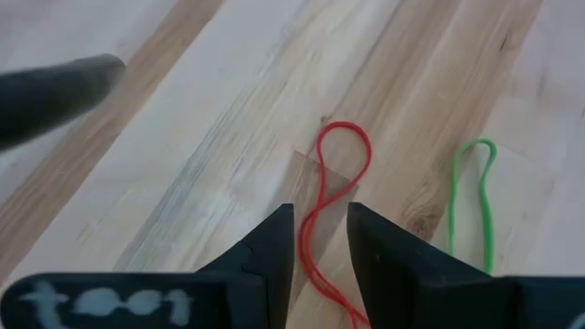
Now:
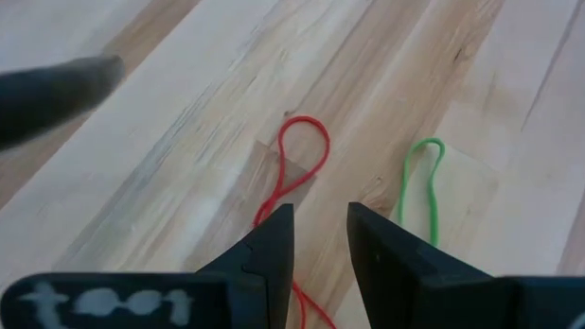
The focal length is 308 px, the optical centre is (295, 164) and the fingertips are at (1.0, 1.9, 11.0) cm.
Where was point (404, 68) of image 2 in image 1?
[445, 63]
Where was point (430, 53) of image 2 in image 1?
[472, 45]
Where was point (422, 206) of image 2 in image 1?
[474, 212]
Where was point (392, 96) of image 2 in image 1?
[433, 95]
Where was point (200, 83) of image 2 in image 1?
[231, 91]
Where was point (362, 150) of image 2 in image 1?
[405, 155]
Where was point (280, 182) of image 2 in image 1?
[322, 193]
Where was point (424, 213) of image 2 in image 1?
[477, 219]
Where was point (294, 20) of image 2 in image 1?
[323, 18]
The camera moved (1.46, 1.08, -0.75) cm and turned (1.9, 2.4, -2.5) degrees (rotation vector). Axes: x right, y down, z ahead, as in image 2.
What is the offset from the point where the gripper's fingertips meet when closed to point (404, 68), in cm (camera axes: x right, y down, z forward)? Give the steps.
In image 1: (445, 63)
Lens distortion: small
Corrected for the turn = (445, 63) rotated by (-1.9, -2.4, 2.5) degrees = (432, 82)
Shift in x = 432 - 404 = 28 px
Pixels from centre = 432 - 295 = 137 px
Depth = (focal length · move right - pixels from centre · move ahead) / shift = (308 · 1.46 - 137 · (-0.75)) / 28 = (449.68 - (-102.75)) / 28 = 552.43 / 28 = 19.7 cm
Right of the camera = (x - centre x) · depth / focal length = (404 - 295) · 19.7 / 308 = 7.0 cm
Down from the camera = (y - centre y) · depth / focal length = (68 - 164) · 19.7 / 308 = -6.1 cm
From the fingertips = (right, down, depth) - fingertips = (7.0, -6.1, 19.7) - (1.0, 1.9, 11.0) = (6.0, -8.0, 8.7) cm
Would closing now pinch that exact spot? no
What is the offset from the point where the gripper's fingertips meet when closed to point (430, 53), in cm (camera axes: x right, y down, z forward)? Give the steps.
In image 1: (472, 45)
Lens distortion: small
Corrected for the turn = (472, 45) rotated by (-1.9, -2.4, 2.5) degrees = (458, 66)
Shift in x = 458 - 430 = 28 px
Pixels from centre = 458 - 295 = 163 px
Depth = (focal length · move right - pixels from centre · move ahead) / shift = (308 · 1.46 - 163 · (-0.75)) / 28 = (449.68 - (-122.25)) / 28 = 571.93 / 28 = 20.4 cm
Right of the camera = (x - centre x) · depth / focal length = (430 - 295) · 20.4 / 308 = 8.9 cm
Down from the camera = (y - centre y) · depth / focal length = (53 - 164) · 20.4 / 308 = -7.4 cm
From the fingertips = (right, down, depth) - fingertips = (8.9, -7.4, 20.4) - (1.0, 1.9, 11.0) = (7.9, -9.3, 9.4) cm
Would closing now pinch that exact spot? no
